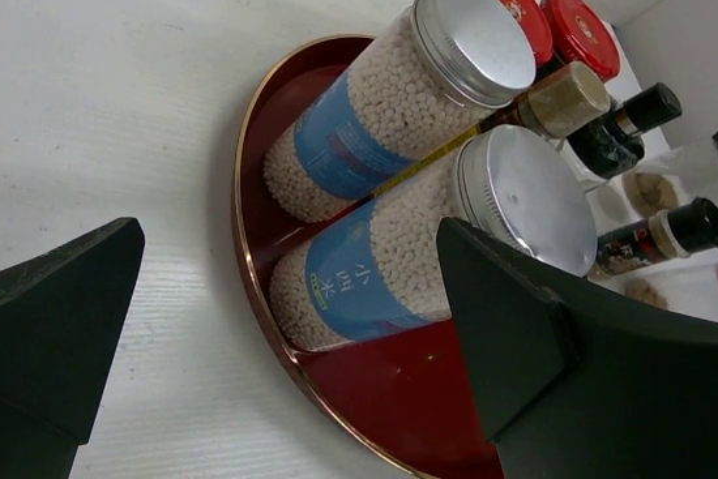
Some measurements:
If the gripper moves 31 cm in the direction it points, is it still short of the bottle at (695,227), or not?
Answer:
no
how far sideways is the red tray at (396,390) from the tool tip
[cm]
Answer:
For the red tray: 5.7 cm to the right.
The bottle at (695,227), left or right of the fingertips, and how much, in cm?
Answer:
That's 30.5 cm to the right.
Tell me the along-axis distance from the gripper's tips to the red tray. [cm]
Answer:
Looks like 0.5 cm.
